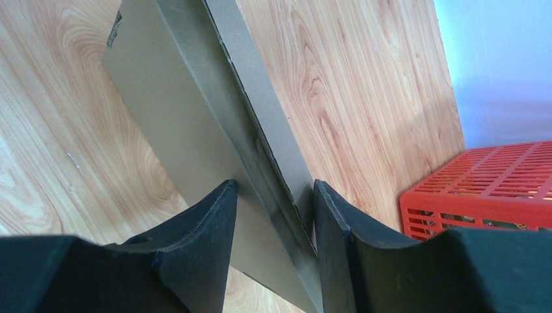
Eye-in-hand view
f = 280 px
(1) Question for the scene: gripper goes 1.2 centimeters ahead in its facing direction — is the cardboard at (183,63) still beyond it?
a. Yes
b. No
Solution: a.
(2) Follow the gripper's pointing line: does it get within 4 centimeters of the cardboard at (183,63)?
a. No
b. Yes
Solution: a.
